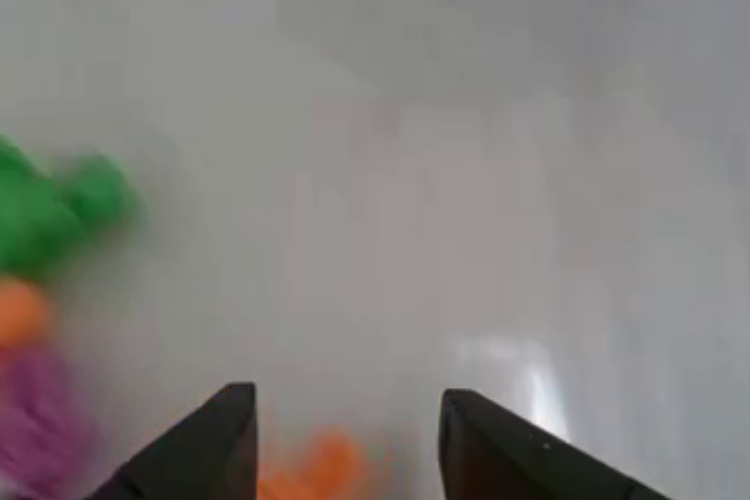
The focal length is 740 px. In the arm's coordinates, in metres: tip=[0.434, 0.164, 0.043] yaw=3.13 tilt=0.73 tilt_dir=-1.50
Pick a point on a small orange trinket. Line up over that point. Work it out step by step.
Small orange trinket: pixel (298, 498)
Where the gripper would land: (346, 453)
Error right in the image ≈ -0.009 m
Error up in the image ≈ -0.008 m
Image right, in the arm's axes = (cos(yaw), sin(yaw)) = (cos(3.13), sin(3.13)) = (-1.000, 0.012)
Image up, in the arm's axes = (-sin(yaw), cos(yaw)) = (-0.012, -1.000)
Move = error right × image right + error up × image up = -0.009 × (-1.000, 0.012) + (-0.008) × (-0.012, -1.000) = (0.009, 0.008) m
New position = tip + move = (0.434, 0.164) + (0.009, 0.008) = (0.443, 0.172) m
Length of the move = √(0.009² + 0.008²) = 0.012 m
Already lined up (within 0.02 m)? 0.012 < 0.02, so yes
